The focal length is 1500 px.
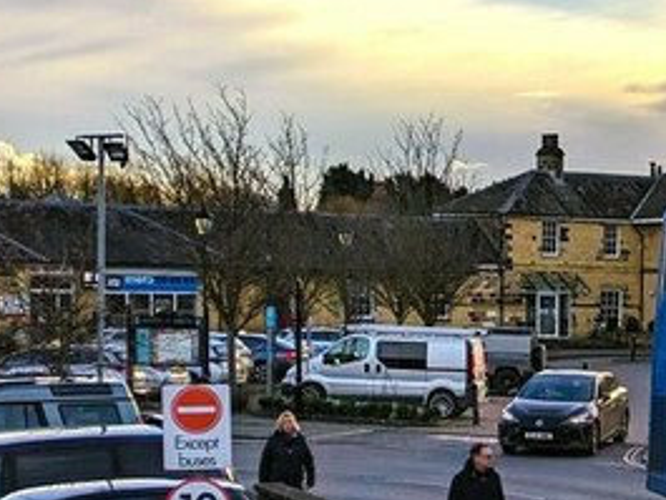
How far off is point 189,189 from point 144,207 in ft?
67.0

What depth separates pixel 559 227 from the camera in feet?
234

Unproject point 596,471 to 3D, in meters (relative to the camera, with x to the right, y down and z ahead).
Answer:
(5.12, 4.29, 28.65)

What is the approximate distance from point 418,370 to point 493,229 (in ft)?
100

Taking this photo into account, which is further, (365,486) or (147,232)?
(147,232)

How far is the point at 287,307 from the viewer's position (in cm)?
4671

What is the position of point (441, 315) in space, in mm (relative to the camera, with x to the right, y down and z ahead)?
(4265, 2571, 58715)

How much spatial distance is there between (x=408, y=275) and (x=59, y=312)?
2408 cm

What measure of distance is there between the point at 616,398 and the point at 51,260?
28.7m

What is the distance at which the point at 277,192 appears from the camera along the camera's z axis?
149 feet

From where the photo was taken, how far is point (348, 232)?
58.5 meters

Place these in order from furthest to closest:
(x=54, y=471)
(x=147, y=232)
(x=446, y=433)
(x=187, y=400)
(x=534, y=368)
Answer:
(x=147, y=232)
(x=534, y=368)
(x=446, y=433)
(x=54, y=471)
(x=187, y=400)

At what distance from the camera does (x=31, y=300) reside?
3712 cm

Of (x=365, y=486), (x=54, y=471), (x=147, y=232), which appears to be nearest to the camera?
(x=54, y=471)

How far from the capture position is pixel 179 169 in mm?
44012

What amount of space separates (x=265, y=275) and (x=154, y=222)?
837 inches

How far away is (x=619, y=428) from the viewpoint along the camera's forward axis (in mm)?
34585

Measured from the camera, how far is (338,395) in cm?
4158

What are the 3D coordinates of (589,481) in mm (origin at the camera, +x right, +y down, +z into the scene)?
(4629, 4181, 26695)

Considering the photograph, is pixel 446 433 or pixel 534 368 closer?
pixel 446 433

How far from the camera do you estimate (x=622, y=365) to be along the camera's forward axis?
61824 millimetres

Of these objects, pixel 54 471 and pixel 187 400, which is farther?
pixel 54 471

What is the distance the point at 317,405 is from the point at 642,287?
121 ft
